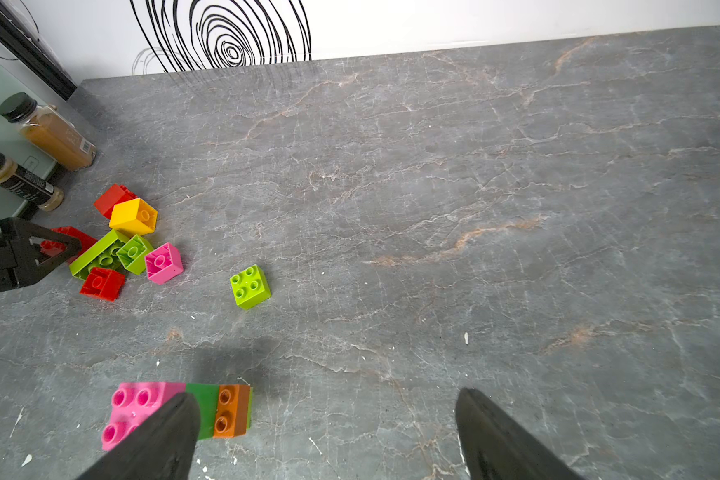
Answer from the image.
How far does the lone lime brick sit to either side of the jaws?
=> 0.079 meters to the left
In the direction the gripper is pointing, how far off is the lone lime brick?
=> 0.170 meters
